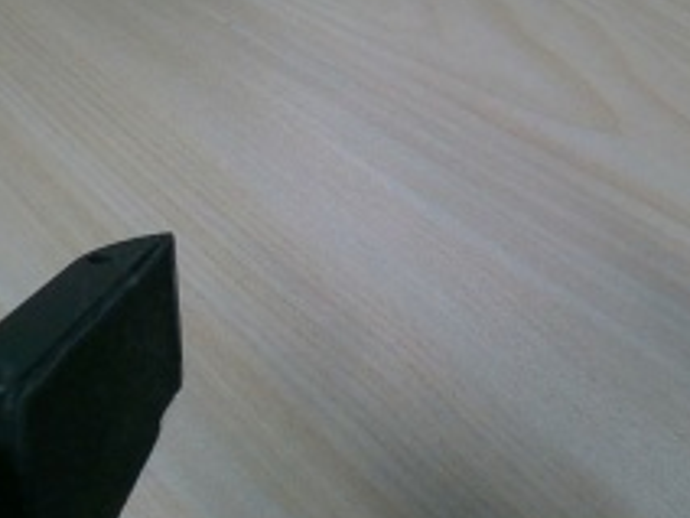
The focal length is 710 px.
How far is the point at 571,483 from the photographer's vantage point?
13.6cm

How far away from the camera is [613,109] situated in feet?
0.57

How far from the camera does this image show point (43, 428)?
6.5 centimetres

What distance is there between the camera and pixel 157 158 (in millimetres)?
183

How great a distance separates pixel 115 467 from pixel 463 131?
125mm

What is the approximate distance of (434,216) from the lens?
166 millimetres

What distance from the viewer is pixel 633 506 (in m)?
0.13

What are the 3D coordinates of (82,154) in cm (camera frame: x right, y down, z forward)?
(-6.7, -2.7, 18.6)

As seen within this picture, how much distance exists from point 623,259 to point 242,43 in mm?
118

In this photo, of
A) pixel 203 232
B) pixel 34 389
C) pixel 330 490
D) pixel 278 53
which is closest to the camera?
pixel 34 389

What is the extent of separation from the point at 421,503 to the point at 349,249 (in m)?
0.06

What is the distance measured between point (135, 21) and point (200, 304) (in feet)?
0.31

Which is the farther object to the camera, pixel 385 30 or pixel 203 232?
pixel 385 30

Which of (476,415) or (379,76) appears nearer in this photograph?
(476,415)

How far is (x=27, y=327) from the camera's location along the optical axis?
7.1 centimetres

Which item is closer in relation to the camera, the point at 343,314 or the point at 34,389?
the point at 34,389

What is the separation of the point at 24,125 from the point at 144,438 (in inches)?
5.38

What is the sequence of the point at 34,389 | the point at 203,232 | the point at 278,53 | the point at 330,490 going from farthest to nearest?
the point at 278,53, the point at 203,232, the point at 330,490, the point at 34,389

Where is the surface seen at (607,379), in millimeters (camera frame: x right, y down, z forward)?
(54, 25, 144)

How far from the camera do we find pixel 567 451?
0.455ft

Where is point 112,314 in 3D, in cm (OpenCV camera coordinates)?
(-2.4, 0.6, 7.6)

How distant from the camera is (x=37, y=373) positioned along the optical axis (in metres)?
0.07

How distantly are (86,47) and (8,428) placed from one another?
16.7 centimetres
